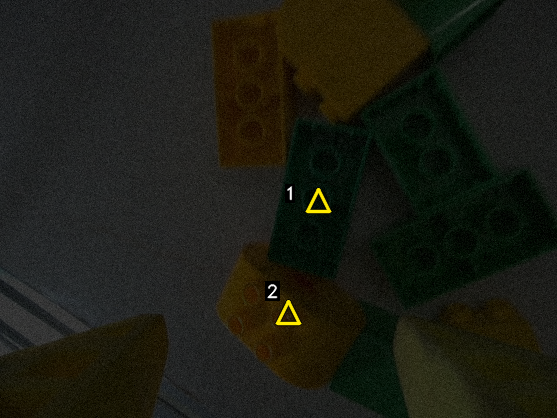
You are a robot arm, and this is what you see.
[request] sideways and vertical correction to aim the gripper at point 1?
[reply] 0.6 inches to the right, 0.4 inches up
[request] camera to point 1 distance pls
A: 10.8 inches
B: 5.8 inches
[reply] B
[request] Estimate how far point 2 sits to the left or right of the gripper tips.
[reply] 0.1 inches to the right
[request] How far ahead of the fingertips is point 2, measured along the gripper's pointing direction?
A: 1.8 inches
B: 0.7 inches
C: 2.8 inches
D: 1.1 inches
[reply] D
